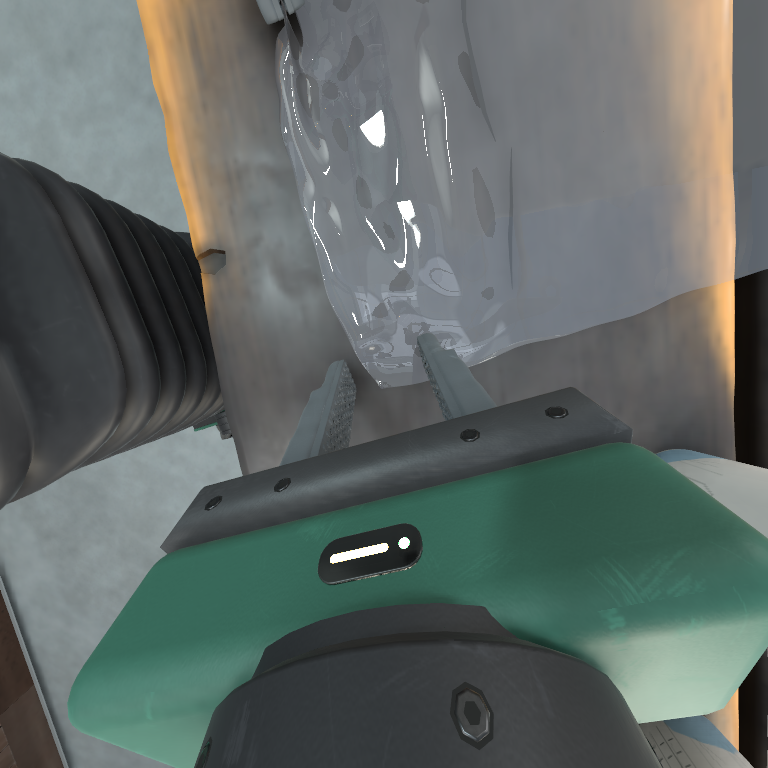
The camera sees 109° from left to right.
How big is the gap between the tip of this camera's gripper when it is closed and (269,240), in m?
0.117

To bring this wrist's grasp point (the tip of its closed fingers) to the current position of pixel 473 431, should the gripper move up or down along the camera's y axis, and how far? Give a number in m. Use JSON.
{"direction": "down", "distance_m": 0.025}

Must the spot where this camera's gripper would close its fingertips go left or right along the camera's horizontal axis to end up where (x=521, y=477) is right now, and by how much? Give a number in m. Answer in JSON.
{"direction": "right", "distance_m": 0.025}

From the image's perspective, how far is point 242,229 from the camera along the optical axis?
190 millimetres

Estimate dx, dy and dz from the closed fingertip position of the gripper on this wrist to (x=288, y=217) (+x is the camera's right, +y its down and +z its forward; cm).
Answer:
(-6.6, -9.9, 0.1)

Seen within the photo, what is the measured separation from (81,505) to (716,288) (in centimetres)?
183.5

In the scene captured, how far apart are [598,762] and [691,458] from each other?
22.1cm

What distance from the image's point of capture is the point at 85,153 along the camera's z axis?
94.5 centimetres

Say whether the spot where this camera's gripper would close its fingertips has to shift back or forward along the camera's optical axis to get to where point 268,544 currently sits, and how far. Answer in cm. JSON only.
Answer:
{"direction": "back", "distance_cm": 12.8}

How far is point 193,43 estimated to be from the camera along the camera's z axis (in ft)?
0.581

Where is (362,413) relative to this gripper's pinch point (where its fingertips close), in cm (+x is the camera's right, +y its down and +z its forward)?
(-1.6, 3.5, 1.5)

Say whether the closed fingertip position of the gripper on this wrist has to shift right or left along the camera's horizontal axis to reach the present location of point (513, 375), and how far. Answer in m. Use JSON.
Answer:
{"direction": "right", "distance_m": 0.088}

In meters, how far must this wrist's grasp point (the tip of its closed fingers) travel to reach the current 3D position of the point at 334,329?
0.044

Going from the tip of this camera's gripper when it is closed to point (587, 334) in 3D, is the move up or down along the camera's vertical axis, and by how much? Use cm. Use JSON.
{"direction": "up", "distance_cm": 1.9}

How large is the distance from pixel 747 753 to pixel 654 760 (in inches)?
16.57

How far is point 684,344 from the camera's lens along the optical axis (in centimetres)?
17.7

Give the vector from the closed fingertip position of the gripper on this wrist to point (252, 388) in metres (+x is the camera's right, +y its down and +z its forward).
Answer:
(-0.099, 0.017, 0.020)

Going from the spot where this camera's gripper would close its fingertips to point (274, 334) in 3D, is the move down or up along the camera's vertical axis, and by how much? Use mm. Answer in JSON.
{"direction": "up", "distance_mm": 22}

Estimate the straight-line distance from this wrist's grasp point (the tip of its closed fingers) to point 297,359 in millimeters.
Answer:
65

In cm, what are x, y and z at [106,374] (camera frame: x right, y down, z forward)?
(-23.9, -0.8, 23.7)
